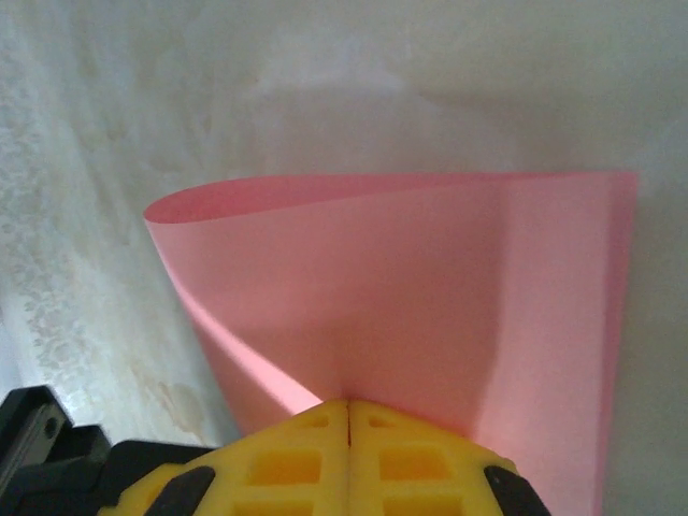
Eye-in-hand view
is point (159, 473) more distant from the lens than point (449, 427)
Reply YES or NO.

YES

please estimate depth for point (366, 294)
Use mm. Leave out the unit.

78

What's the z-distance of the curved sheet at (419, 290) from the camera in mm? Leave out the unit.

71

